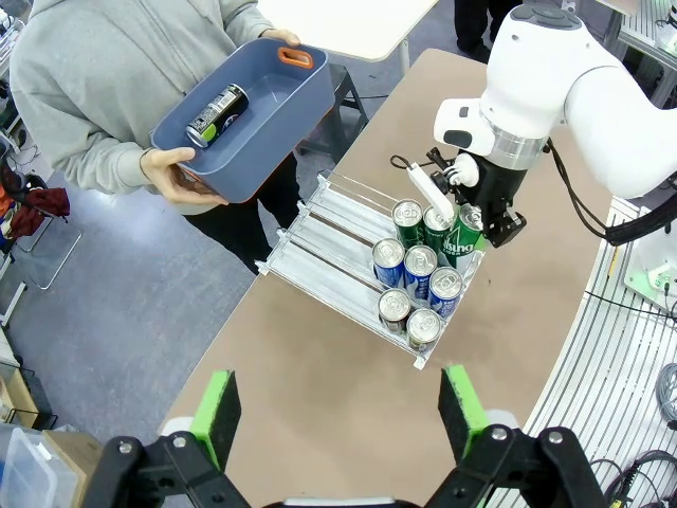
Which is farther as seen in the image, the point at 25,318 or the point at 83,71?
the point at 25,318

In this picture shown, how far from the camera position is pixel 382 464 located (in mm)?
597

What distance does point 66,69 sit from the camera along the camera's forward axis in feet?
1.428

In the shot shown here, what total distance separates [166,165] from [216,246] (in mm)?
1413

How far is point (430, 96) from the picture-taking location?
0.873 meters

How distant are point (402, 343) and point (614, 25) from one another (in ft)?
5.888

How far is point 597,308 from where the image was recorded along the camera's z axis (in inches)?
28.85

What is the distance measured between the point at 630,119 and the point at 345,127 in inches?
71.43

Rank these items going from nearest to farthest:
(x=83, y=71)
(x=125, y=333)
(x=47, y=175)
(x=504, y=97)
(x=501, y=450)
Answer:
1. (x=501, y=450)
2. (x=504, y=97)
3. (x=83, y=71)
4. (x=125, y=333)
5. (x=47, y=175)

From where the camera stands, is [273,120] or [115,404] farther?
[115,404]

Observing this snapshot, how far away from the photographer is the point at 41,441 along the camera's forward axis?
1151 millimetres

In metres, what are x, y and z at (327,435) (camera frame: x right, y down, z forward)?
(-0.024, 0.322, 0.632)

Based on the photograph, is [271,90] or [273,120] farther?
[271,90]

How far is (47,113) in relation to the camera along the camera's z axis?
469mm

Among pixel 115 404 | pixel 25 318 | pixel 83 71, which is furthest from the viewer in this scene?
pixel 25 318

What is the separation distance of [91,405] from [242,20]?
1.997 meters

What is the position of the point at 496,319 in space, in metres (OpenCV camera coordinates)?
(0.288, 0.115, 0.655)

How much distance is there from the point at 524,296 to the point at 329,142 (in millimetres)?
1409

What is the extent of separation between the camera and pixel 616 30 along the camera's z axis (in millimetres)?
1196

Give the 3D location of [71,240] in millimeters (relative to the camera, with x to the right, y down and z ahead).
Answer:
(-1809, -105, 2108)

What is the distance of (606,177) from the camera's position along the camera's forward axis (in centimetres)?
28.4

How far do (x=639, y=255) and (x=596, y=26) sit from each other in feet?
8.164

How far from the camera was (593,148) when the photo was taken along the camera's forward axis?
0.925 ft
